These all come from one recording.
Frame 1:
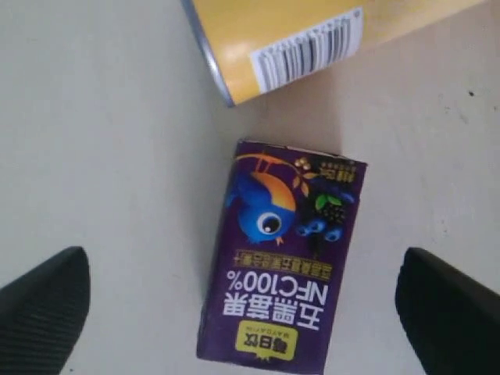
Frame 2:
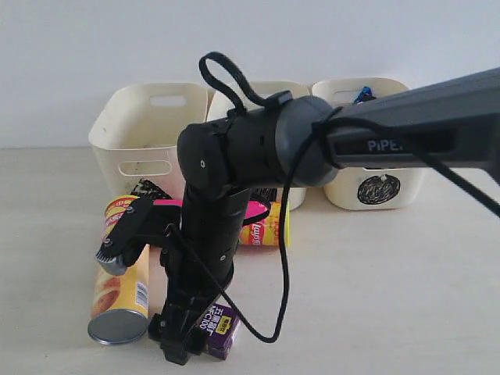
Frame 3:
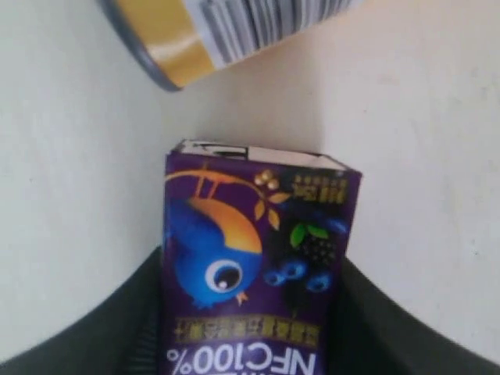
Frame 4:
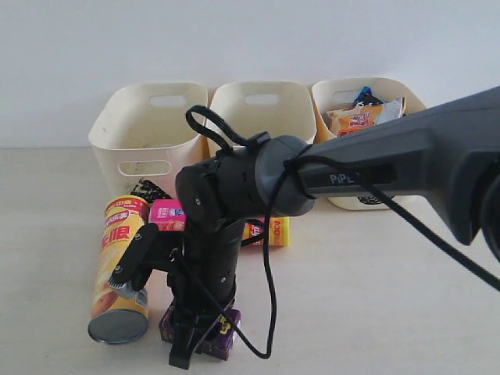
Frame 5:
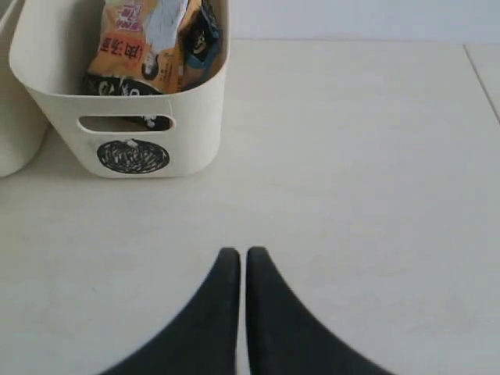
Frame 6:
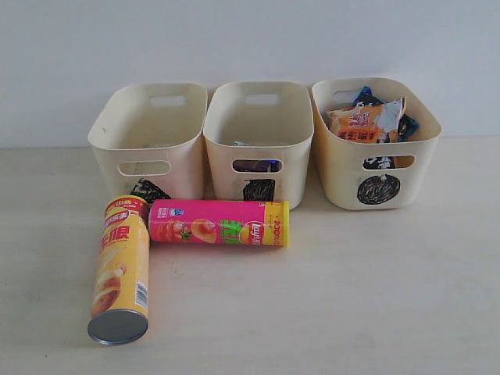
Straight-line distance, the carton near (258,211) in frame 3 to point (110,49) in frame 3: 72 mm.
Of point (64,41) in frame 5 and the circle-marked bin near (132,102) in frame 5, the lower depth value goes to the circle-marked bin near (132,102) in frame 5.
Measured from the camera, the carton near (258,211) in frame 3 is 90 mm away.
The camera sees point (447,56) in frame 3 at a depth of 123 mm.
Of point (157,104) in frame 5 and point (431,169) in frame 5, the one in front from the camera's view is point (157,104) in frame 5.
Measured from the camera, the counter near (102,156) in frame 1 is 173 mm away.
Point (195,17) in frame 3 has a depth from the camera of 78 mm.
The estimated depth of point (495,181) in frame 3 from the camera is 130 mm.
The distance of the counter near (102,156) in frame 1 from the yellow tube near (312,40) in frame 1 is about 107 mm.
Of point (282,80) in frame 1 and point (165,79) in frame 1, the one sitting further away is point (165,79) in frame 1.
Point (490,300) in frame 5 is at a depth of 370 mm.
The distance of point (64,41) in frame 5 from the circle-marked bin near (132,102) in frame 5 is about 174 mm.
